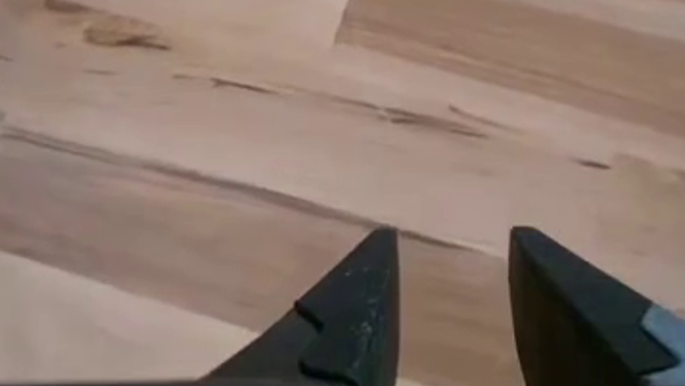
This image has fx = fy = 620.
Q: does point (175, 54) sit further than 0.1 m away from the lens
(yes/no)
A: Yes.
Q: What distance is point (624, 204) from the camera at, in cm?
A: Looks like 19.7 cm.
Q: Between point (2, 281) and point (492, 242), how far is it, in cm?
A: Around 16.0 cm.
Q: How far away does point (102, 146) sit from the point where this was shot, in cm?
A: That's 21.9 cm.
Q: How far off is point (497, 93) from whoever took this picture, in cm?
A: Point (497, 93) sits about 20.7 cm away.
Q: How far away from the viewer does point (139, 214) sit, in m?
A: Maybe 0.214 m.
